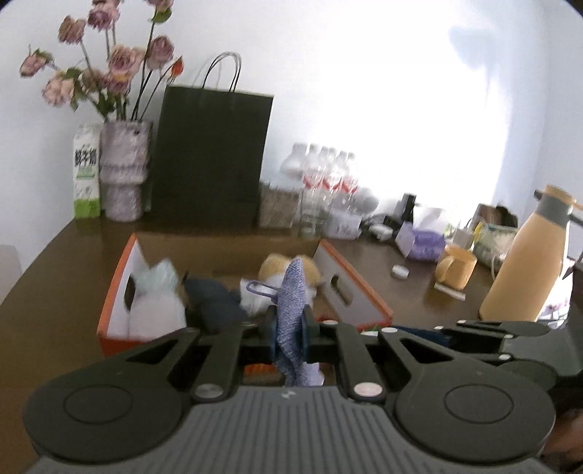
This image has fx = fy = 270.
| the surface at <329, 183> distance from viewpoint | 30 in |
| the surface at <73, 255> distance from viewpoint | 16 in |
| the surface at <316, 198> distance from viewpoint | 29 in |
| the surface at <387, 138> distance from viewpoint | 32 in |
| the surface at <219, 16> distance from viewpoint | 20 in |
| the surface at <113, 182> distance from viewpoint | 21 in |
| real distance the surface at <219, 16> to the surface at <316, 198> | 23 in |
